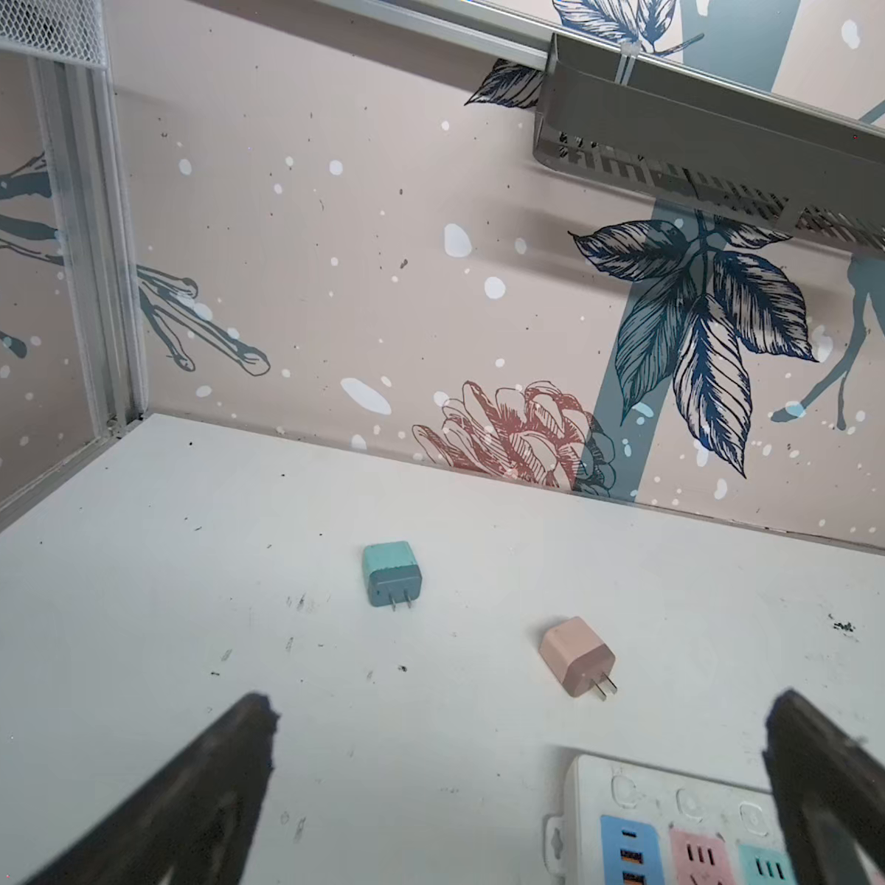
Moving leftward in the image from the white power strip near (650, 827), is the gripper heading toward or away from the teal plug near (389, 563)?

toward

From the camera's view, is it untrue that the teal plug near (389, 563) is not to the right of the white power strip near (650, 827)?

no

